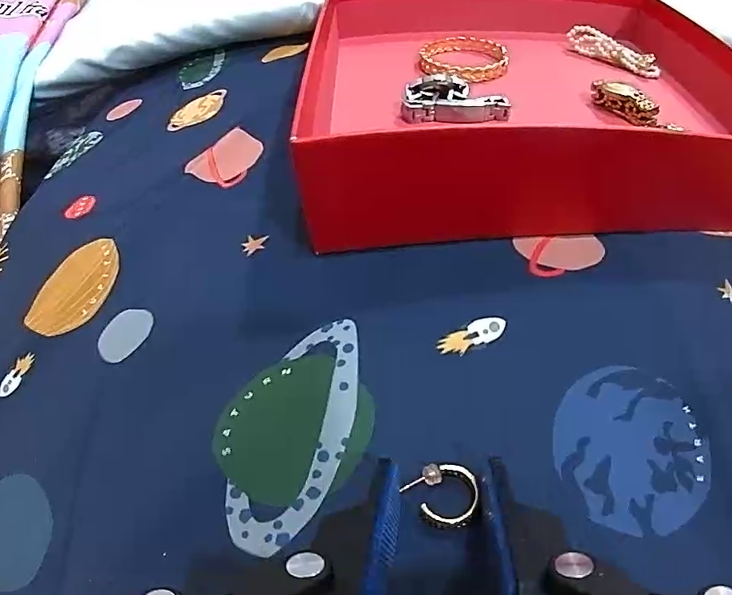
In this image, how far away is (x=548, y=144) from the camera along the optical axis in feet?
0.467

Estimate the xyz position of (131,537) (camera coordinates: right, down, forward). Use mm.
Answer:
(-71, 67, 119)

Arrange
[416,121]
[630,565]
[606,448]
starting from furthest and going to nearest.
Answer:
[416,121] → [606,448] → [630,565]

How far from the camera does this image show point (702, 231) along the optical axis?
17.0cm

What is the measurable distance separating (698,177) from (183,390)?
0.197 meters

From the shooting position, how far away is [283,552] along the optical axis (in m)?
0.114

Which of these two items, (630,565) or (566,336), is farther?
(566,336)

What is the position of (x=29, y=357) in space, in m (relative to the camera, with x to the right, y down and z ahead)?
(-0.141, 0.020, 0.168)

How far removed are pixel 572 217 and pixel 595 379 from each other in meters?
0.063

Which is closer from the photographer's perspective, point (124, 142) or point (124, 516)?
point (124, 516)

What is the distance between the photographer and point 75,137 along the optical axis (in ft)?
1.326

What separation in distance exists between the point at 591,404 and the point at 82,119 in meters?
0.472

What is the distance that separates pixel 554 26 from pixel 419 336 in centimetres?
30.3

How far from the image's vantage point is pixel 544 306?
15.4 cm

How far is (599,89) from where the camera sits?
0.777 feet

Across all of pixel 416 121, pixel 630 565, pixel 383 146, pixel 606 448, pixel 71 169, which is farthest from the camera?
pixel 71 169

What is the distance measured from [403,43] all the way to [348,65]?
0.161ft

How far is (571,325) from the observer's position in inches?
5.83

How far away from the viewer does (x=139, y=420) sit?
144 mm

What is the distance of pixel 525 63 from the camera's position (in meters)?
0.283

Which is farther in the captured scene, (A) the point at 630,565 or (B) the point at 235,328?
(B) the point at 235,328

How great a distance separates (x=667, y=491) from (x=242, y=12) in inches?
15.13

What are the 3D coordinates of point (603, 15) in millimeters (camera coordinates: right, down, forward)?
(173, -227, 305)
